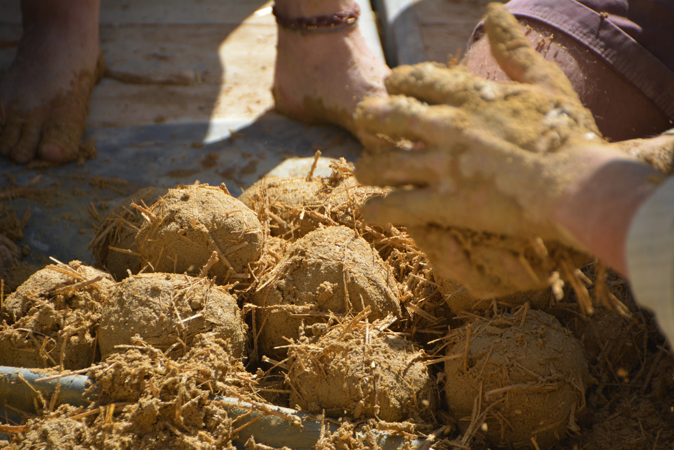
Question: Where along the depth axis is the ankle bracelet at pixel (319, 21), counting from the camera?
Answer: 0.626 m

